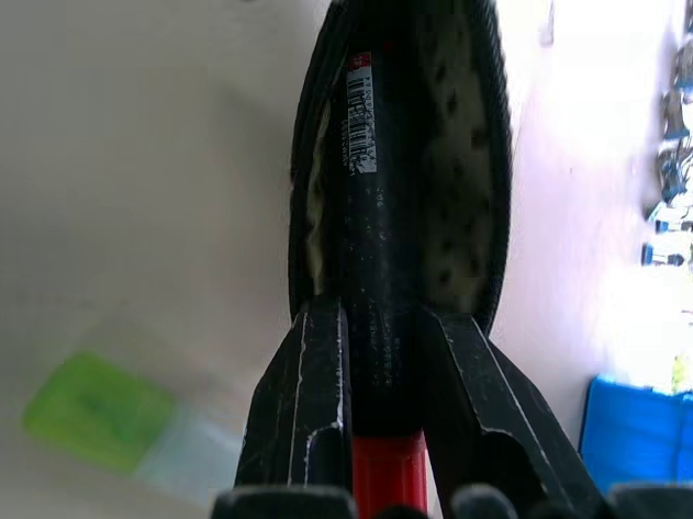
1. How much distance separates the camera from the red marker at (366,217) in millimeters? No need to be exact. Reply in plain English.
The camera is separated from the red marker at (366,217) by 99 mm.
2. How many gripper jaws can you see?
You can see two gripper jaws.
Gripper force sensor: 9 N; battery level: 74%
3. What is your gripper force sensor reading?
9 N
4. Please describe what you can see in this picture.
Your gripper's black jaws are around a black and red marker-like object at an open dark zip pouch with a spotted lining, above a pale surface with a blurry green and clear object on the left and a blue object on the right.
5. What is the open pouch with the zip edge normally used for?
It is normally used for storing and carrying small items such as pens.
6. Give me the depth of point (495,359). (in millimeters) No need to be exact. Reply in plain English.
The range from the camera to point (495,359) is 70 mm.
